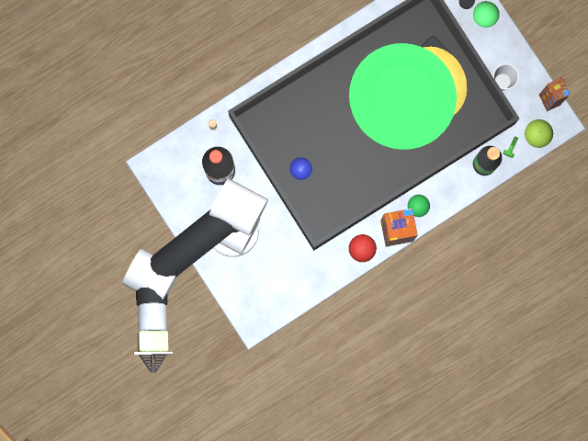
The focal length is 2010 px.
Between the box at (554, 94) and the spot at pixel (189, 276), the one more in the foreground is the box at (554, 94).
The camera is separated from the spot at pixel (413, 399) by 5.64 m.
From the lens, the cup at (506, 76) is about 5.10 m away.
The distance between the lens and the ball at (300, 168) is 5.03 m.
